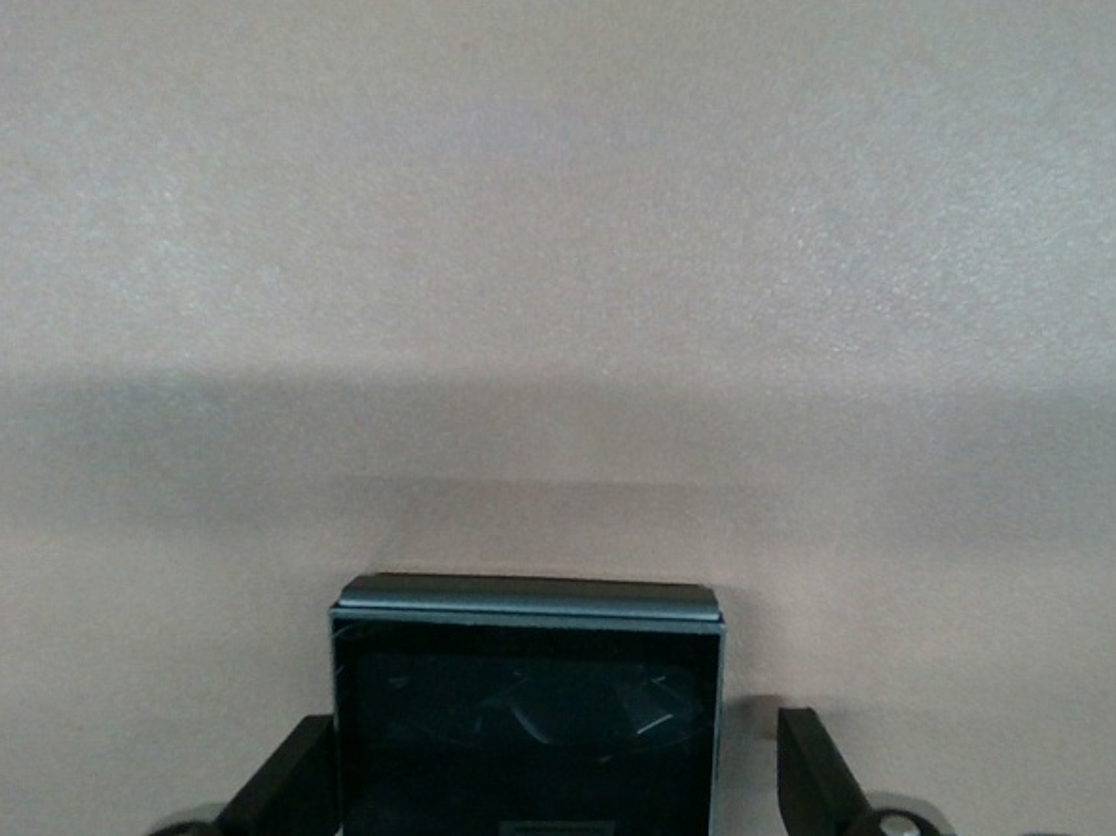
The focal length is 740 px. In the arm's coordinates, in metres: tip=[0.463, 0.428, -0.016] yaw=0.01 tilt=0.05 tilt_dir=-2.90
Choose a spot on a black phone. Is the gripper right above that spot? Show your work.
Black phone: pixel (525, 740)
Where the gripper would land: (562, 724)
Offset right in the image ~ -0.003 m
Offset up in the image ~ 0.012 m (measured in the arm's xy plane; from this camera angle, the point appears below the landing spot)
Image right, in the arm's axes = (cos(yaw), sin(yaw)) = (cos(0.01), sin(0.01)) = (1.000, 0.010)
Image up, in the arm's axes = (-sin(yaw), cos(yaw)) = (-0.010, 1.000)
Move = offset right * image right + offset up * image up = -0.003 * (1.000, 0.010) + 0.012 * (-0.010, 1.000) = (-0.003, 0.012) m
New position = tip + move = (0.463, 0.428) + (-0.003, 0.012) = (0.460, 0.440) m
Distance to move = sqrt((-0.003)**2 + 0.012**2) = 0.012 m
Lined up (within 0.02 m)? 0.012 < 0.02, so yes
